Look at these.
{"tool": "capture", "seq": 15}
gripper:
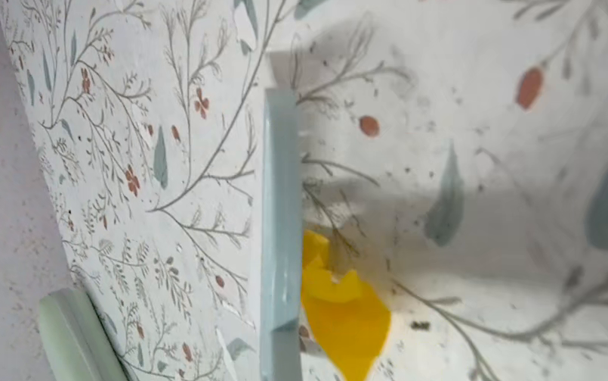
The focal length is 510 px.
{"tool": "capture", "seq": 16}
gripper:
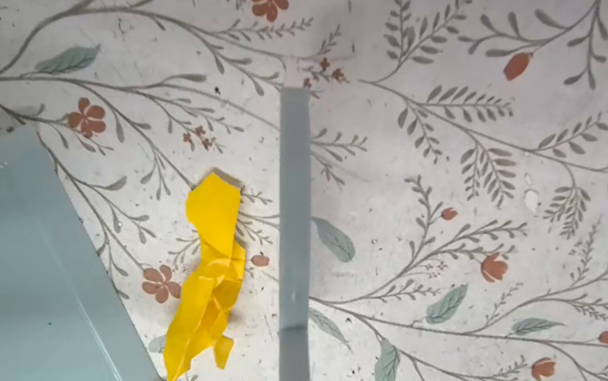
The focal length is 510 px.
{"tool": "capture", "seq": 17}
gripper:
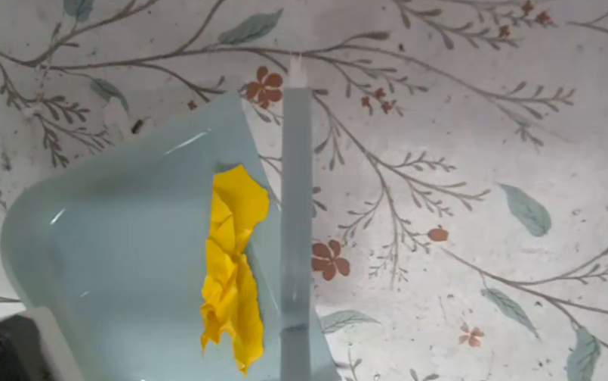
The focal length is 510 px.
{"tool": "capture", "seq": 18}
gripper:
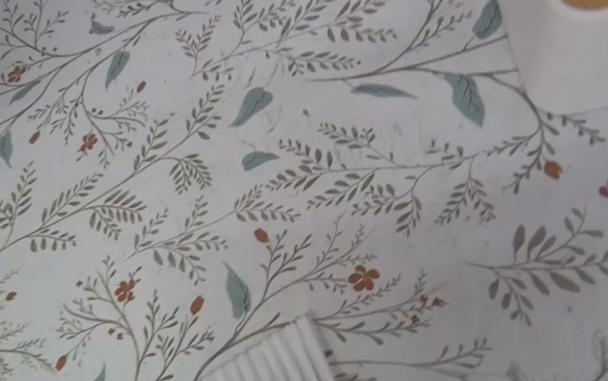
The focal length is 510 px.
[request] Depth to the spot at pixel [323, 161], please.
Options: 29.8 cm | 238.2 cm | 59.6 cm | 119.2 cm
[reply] 29.8 cm
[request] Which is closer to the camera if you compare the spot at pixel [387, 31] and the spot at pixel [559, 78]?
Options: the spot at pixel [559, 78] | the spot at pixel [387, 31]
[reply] the spot at pixel [559, 78]
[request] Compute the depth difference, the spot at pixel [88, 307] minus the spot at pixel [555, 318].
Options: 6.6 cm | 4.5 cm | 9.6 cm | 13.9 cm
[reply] 6.6 cm
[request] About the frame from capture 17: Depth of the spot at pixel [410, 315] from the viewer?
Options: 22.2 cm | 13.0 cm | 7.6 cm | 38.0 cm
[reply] 22.2 cm
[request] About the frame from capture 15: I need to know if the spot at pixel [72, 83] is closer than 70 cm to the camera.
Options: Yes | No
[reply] Yes
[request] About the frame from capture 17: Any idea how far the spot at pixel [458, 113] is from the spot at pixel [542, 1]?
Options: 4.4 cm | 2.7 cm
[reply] 4.4 cm
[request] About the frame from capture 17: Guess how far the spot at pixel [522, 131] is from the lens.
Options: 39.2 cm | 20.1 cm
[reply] 20.1 cm
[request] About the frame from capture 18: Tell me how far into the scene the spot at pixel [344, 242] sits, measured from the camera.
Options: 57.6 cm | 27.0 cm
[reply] 27.0 cm
